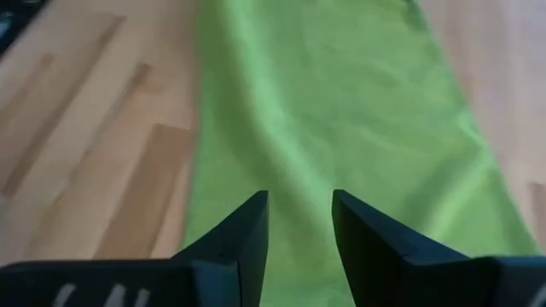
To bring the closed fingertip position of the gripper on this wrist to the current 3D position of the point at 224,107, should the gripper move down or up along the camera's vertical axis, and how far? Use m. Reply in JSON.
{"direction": "up", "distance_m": 0.064}

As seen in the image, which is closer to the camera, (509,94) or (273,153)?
(273,153)

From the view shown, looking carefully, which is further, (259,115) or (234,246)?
(259,115)

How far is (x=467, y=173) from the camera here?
25.3 centimetres

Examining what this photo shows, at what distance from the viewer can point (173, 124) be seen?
26.2 centimetres

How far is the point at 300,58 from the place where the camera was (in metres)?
0.298

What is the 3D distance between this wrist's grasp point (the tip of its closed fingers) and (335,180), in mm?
144

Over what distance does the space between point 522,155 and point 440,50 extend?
13.7cm

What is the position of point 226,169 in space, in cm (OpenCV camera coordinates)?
(-4.4, 1.3, 24.7)

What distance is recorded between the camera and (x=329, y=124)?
26.8cm

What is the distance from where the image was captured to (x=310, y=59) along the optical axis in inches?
11.73

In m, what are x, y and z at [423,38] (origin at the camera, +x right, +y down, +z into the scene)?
(0.169, -0.133, 0.315)

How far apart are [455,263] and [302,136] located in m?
0.220

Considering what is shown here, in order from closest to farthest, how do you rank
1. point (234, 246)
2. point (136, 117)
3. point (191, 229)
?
point (234, 246), point (191, 229), point (136, 117)

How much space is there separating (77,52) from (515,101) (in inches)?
18.32

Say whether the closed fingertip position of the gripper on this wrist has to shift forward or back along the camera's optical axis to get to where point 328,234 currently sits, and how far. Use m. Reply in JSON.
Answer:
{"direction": "forward", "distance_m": 0.119}

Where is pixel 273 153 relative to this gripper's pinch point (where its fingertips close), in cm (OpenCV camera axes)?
(-1.3, -1.9, 14.5)

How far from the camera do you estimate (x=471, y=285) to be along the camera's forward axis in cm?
4.0

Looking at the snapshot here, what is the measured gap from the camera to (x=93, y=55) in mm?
289

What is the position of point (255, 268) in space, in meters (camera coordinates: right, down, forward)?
(-0.006, 0.030, 0.073)

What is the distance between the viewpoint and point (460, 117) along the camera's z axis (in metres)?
0.276

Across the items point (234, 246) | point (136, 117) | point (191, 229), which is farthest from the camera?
point (136, 117)

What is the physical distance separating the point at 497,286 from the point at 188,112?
264mm

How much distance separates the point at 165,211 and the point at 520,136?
34.3 centimetres

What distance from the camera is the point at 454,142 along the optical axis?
0.265m

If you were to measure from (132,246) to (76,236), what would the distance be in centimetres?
4.6
